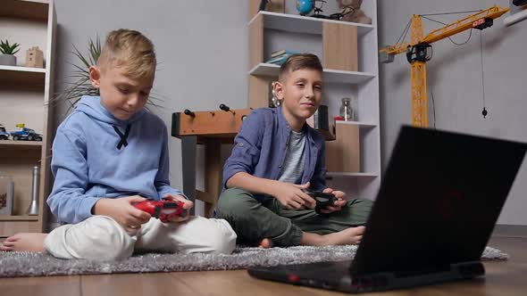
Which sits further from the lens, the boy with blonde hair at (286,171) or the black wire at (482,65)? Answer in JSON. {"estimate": "black wire"}
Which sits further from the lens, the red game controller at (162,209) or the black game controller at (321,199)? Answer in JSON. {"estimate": "black game controller"}
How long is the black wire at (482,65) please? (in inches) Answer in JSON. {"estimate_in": 15.3}
